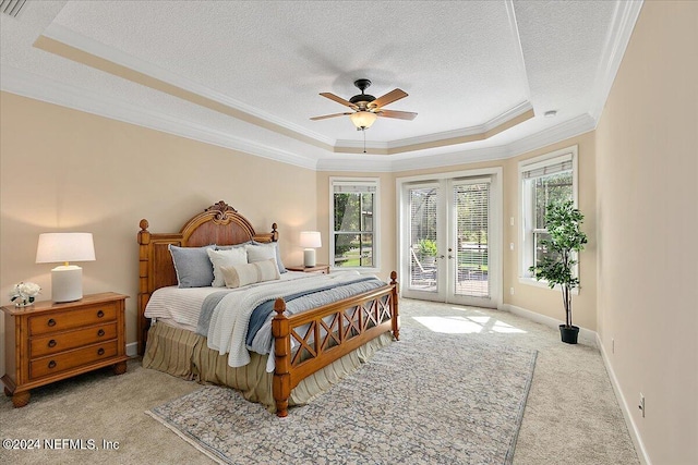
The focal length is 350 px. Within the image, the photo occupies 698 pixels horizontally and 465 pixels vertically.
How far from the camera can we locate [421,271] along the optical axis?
643 cm

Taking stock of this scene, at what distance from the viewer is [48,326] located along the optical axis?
108 inches

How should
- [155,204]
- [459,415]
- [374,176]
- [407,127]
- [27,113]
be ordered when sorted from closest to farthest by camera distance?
[459,415] → [27,113] → [155,204] → [407,127] → [374,176]

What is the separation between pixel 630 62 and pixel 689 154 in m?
1.31

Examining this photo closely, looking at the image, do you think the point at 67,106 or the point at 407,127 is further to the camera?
the point at 407,127

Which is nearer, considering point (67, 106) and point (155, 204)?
point (67, 106)

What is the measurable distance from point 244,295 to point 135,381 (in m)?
1.27

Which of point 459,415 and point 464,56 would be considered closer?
point 459,415

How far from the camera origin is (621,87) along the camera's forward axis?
2.51m

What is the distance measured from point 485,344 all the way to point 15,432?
13.4 feet

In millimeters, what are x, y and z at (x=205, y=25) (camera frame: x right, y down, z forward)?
(-1060, -1531, 2568)

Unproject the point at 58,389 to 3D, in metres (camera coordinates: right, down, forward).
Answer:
(-2.41, 1.30, 2.88)

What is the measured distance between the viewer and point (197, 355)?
3070 millimetres

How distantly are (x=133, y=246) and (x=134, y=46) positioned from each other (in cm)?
197

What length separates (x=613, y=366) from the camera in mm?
2912

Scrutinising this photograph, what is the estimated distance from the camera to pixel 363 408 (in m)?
2.55

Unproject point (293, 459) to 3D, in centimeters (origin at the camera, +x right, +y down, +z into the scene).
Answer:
(-32, 131, 201)

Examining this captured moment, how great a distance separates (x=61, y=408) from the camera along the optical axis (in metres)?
2.58

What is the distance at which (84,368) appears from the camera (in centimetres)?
291

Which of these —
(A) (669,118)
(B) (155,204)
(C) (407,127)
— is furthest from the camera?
(C) (407,127)

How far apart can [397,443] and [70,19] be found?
3.65 meters

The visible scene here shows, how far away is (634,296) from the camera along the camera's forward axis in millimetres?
2172

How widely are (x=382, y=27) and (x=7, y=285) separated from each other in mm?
3646
